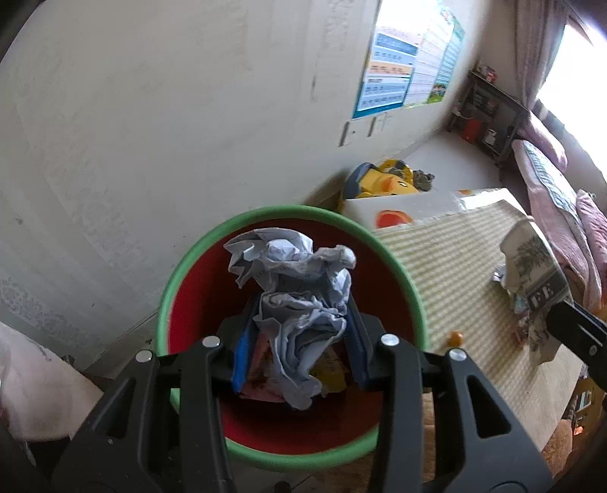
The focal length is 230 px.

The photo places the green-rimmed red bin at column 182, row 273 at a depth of 0.20 m.
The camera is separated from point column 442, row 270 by 0.26 m.
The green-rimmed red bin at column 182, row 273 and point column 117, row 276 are 0.29 m apart.
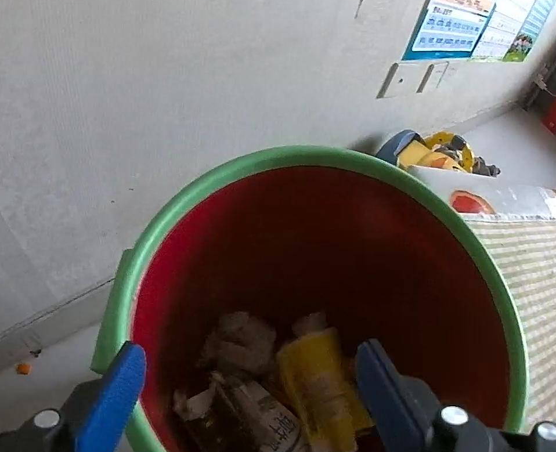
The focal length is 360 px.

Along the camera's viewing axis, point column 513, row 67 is 1.19 m out.
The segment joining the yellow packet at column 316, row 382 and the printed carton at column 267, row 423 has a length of 0.06 m.
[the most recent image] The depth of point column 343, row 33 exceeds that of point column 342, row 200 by 0.21 m.
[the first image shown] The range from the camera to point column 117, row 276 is 0.35 m.
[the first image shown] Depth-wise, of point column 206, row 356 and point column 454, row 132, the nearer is point column 206, row 356.
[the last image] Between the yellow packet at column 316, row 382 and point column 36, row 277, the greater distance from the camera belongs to point column 36, row 277.
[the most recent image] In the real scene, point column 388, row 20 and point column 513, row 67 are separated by 1.13 m, point to point.
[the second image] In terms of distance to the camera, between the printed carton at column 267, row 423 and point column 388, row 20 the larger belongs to point column 388, row 20.
